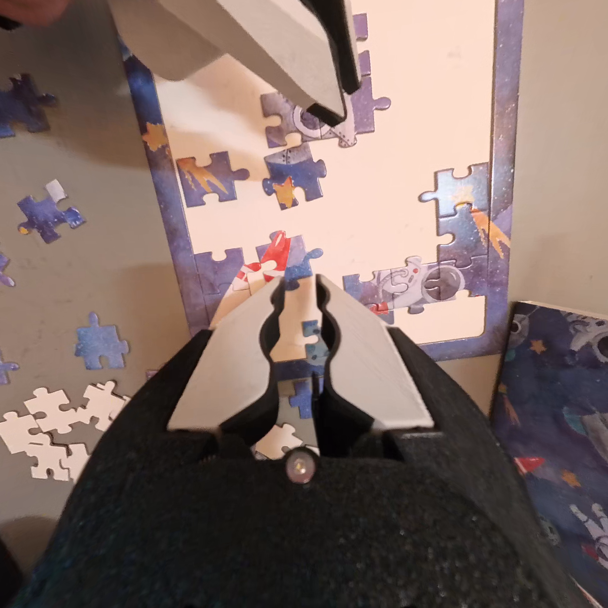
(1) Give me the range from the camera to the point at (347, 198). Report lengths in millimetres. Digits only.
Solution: 157
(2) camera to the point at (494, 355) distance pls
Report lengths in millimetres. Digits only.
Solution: 181
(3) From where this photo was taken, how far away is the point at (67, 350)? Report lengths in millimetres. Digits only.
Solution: 178
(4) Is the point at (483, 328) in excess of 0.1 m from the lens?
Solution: yep
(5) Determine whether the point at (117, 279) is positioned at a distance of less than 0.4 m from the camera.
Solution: yep
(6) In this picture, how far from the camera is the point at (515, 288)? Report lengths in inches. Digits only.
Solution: 6.7
